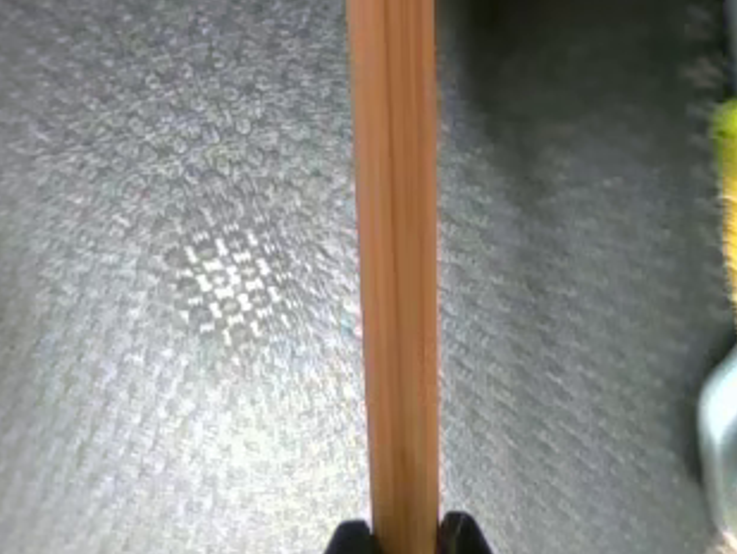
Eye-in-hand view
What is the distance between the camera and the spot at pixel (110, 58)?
Looks like 5.7 in.
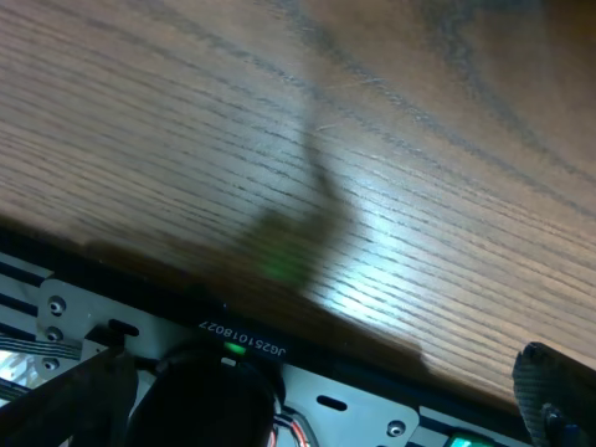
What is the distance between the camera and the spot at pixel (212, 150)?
Looks like 7.6 in.
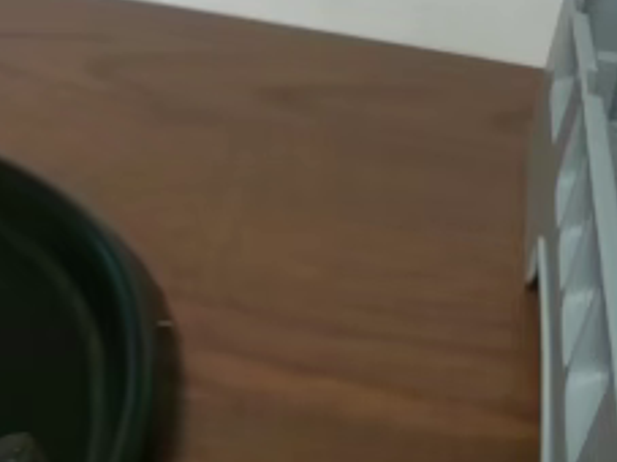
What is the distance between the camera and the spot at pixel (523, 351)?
Looks like 14.1 in.
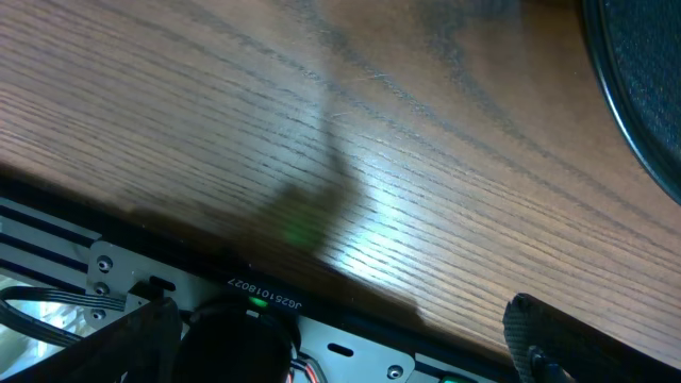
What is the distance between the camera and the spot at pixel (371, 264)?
Looks like 8.4 in.
